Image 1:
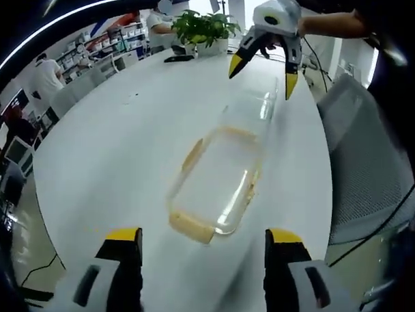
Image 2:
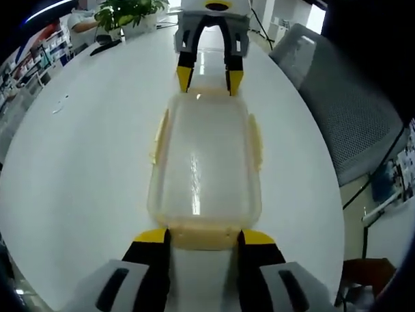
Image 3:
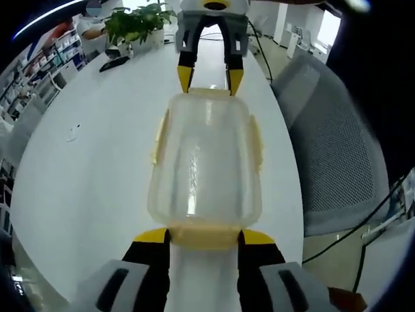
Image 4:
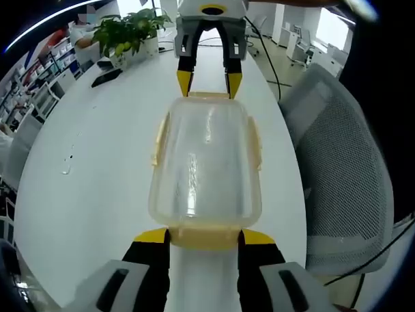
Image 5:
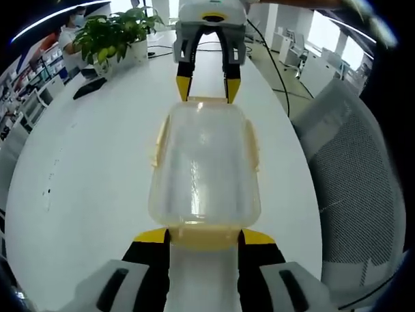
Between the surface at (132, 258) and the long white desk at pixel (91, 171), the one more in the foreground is the surface at (132, 258).
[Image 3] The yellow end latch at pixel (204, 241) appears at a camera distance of 10.8 cm.
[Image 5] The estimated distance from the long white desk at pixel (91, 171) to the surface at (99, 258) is 16.5 cm.
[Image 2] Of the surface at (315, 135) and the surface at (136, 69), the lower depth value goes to the surface at (315, 135).
